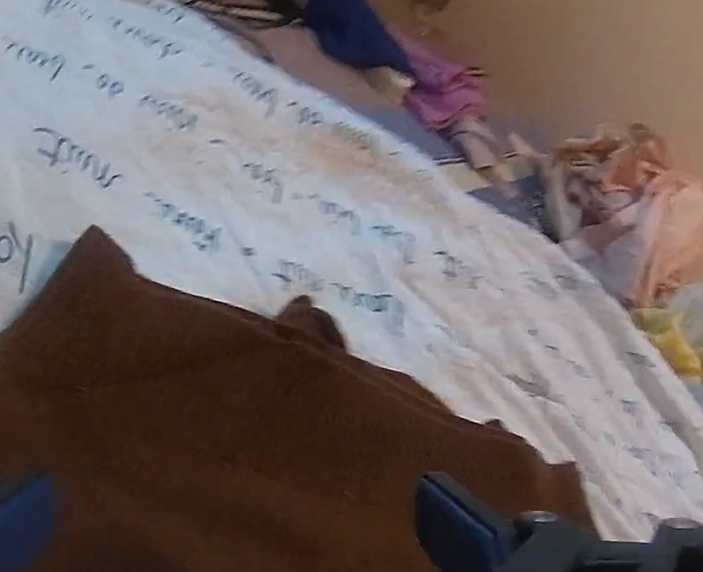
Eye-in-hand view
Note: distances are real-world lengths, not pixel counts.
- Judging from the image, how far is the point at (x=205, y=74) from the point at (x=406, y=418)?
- 0.234 m.
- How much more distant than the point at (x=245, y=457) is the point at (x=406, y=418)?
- 0.076 m.
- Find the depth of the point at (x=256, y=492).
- 0.227 m.
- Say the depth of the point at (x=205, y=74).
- 0.377 m.
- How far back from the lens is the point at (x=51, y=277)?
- 0.220 m.
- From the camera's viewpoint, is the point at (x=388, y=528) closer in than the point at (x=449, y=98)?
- Yes.
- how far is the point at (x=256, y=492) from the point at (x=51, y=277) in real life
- 0.110 m.
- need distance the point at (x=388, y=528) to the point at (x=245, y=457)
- 0.073 m.
